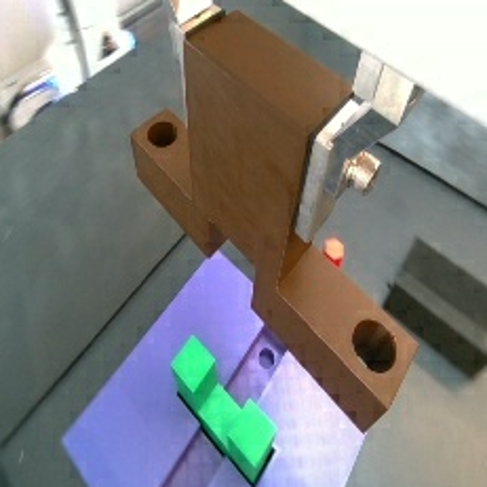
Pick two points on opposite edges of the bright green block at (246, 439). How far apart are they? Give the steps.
Actual size ≈ 3.3 cm
Opposite edges: (231, 431), (268, 450)
Apparent size = sqrt((268 - 231)^2 + (450 - 431)^2) = 42 px
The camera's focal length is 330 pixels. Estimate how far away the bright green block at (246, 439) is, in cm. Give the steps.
Distance = focal length * actual size / apparent size = 330 * 3.3 / 42 = 25.9 cm
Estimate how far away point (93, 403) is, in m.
0.34
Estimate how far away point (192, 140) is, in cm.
16.5
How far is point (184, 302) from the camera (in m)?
0.39
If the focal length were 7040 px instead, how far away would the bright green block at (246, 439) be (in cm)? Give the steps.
Distance = focal length * actual size / apparent size = 7040 * 3.3 / 42 = 553.1 cm
